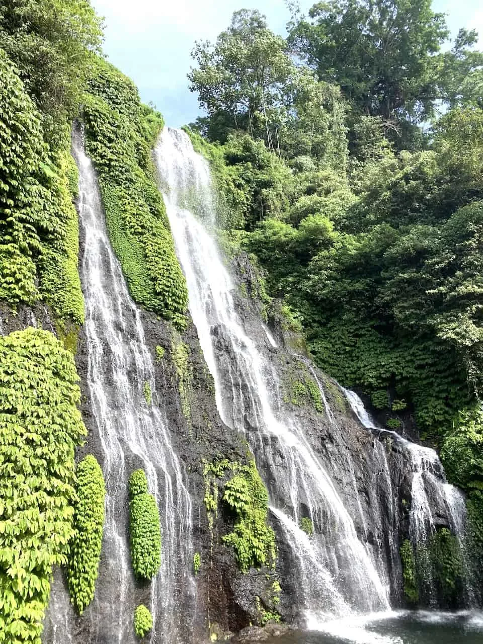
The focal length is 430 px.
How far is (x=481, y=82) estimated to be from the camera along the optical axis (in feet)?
109

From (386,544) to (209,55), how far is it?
30951mm

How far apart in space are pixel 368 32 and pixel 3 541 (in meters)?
44.7

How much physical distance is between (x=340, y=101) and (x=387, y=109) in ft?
19.8

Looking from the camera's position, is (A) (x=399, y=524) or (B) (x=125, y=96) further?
(B) (x=125, y=96)

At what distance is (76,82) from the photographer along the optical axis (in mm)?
13695

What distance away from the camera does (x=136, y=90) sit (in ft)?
67.3

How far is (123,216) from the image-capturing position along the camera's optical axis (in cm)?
1472

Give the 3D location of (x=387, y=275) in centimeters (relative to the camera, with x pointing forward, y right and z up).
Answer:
(1703, 577, 182)

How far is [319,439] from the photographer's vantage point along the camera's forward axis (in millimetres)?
12508

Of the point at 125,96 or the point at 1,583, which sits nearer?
the point at 1,583

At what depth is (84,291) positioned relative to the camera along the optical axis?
11766 millimetres

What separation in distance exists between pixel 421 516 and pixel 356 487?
171cm

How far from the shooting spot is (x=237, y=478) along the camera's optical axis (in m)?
9.73

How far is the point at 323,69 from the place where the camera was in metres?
38.1

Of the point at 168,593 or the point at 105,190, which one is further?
the point at 105,190

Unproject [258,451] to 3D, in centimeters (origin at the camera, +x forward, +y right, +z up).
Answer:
(1106, 45, -331)

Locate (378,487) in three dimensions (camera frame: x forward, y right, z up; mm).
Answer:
(11797, 3737, -4521)

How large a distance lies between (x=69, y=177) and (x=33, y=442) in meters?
10.0

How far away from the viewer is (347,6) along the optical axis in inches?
1468

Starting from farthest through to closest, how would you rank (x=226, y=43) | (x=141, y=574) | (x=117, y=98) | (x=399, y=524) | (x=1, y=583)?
1. (x=226, y=43)
2. (x=117, y=98)
3. (x=399, y=524)
4. (x=141, y=574)
5. (x=1, y=583)

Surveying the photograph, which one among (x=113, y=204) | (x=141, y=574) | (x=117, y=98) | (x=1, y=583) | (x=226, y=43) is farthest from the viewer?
(x=226, y=43)

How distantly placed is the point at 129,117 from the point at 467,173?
14784 mm
